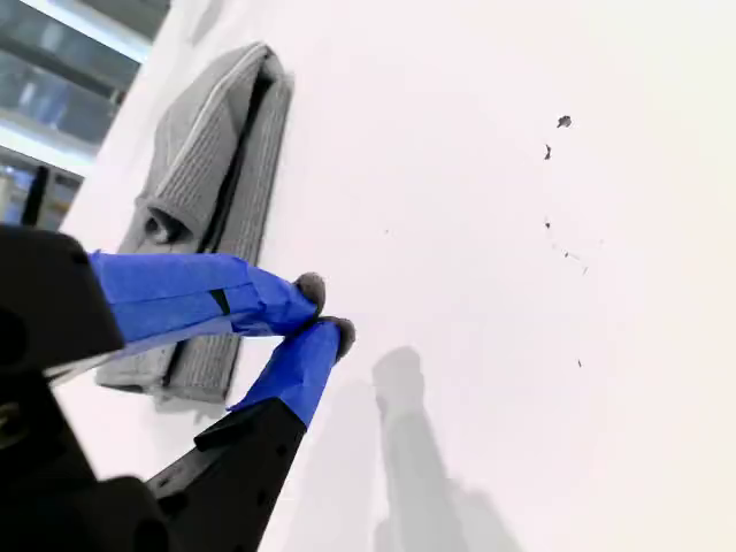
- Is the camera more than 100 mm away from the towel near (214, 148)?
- yes
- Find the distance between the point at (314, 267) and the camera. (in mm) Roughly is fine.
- ~196 mm
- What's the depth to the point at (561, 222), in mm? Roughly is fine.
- ~123 mm
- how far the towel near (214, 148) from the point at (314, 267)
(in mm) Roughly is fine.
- ~106 mm
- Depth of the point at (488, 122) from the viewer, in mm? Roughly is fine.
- ~153 mm
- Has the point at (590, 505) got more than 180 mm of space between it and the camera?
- no
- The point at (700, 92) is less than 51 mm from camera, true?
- no
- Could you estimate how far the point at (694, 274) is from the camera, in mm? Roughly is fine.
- ~99 mm
